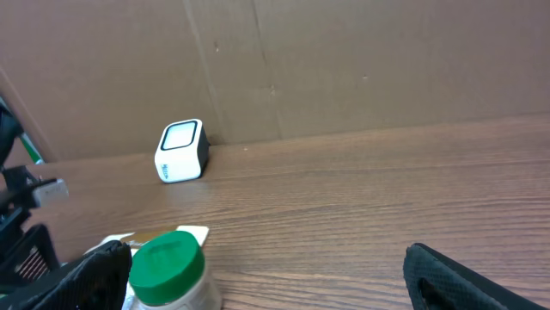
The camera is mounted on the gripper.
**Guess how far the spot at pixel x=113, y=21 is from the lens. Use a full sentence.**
The camera's distance to the spot at pixel x=113, y=21 comes out to 628mm.

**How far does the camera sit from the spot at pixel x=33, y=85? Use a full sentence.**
The spot at pixel x=33, y=85 lies at roughly 778mm from the camera.

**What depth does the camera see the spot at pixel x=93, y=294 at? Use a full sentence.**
The spot at pixel x=93, y=294 is at a depth of 75mm.

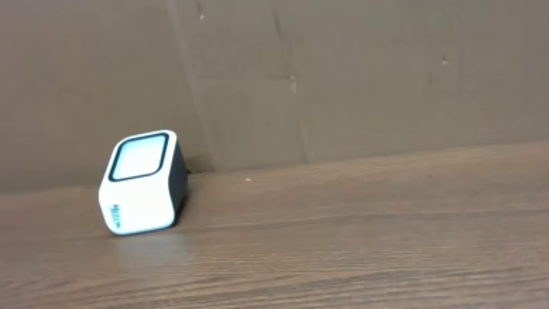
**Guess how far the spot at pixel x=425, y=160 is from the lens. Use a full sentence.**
The camera's distance to the spot at pixel x=425, y=160 comes out to 590mm.

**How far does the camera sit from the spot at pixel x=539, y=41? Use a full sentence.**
The spot at pixel x=539, y=41 lies at roughly 529mm from the camera.

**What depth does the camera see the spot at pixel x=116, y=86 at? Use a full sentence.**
The spot at pixel x=116, y=86 is at a depth of 705mm.

